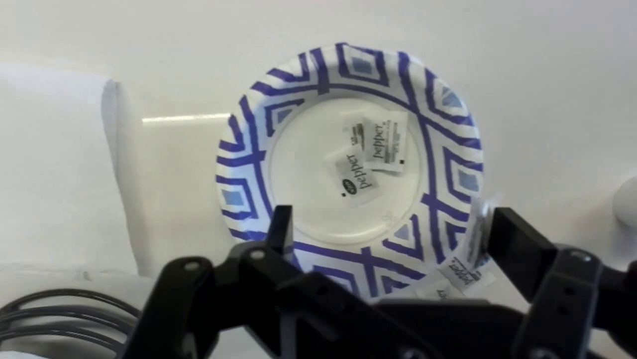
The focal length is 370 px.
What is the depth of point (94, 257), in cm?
24.5
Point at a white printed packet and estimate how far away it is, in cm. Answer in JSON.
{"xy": [355, 180], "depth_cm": 23.7}
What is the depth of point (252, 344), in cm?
27.9
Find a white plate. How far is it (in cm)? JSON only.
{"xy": [376, 243], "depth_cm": 24.4}
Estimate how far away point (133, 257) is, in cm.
23.8
